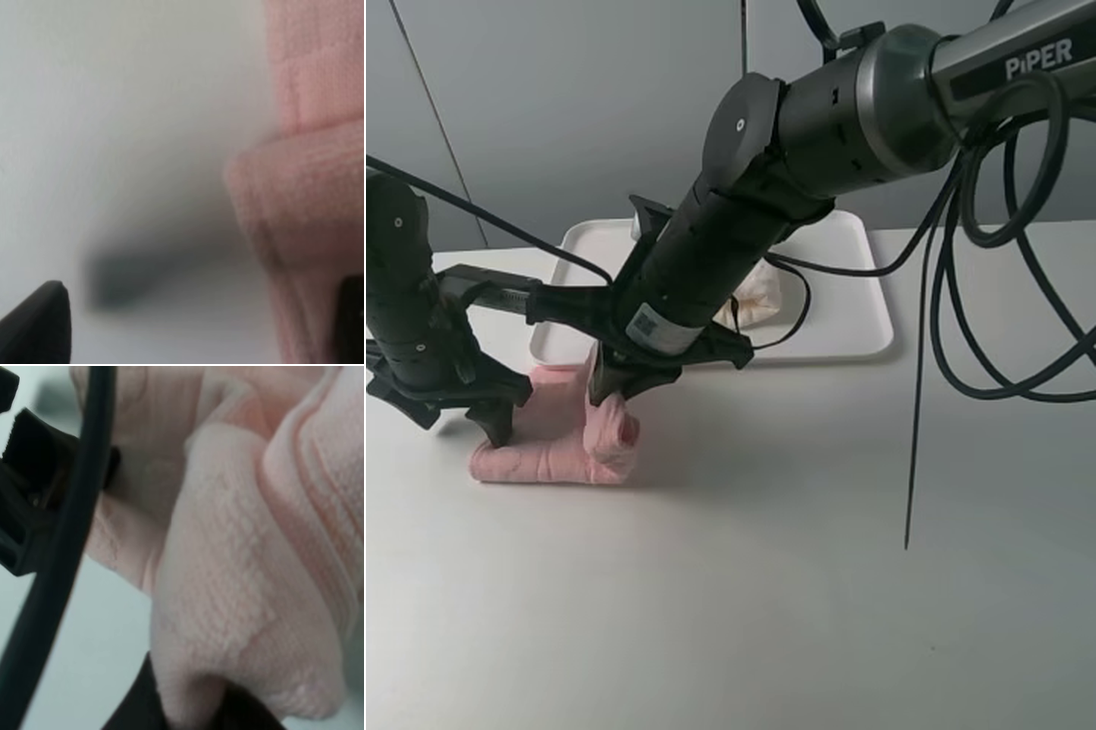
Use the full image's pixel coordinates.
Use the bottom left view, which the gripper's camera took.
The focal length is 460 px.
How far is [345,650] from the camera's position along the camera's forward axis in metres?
0.185

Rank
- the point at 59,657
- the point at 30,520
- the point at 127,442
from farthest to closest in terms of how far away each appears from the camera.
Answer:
the point at 59,657
the point at 127,442
the point at 30,520

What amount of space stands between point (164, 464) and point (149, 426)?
0.018 m

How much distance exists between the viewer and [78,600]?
261 millimetres

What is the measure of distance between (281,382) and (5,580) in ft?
0.677

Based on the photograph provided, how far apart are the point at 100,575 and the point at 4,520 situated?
101 millimetres

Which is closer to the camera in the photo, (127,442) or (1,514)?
(1,514)

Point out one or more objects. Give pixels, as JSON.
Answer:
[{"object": "pink towel", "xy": [255, 592]}]

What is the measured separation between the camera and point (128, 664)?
250 millimetres

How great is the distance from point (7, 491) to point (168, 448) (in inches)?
3.12

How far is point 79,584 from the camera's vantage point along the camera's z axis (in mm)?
258

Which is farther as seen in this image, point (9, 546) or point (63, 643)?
point (63, 643)

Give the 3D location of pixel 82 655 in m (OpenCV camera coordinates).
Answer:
(-0.058, 0.062, 0.269)

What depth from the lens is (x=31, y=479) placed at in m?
0.173

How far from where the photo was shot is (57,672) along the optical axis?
28.4cm

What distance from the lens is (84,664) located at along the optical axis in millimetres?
270

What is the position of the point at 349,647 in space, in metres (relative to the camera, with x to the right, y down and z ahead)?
(0.065, 0.039, 0.184)

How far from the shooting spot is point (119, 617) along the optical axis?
0.247 m
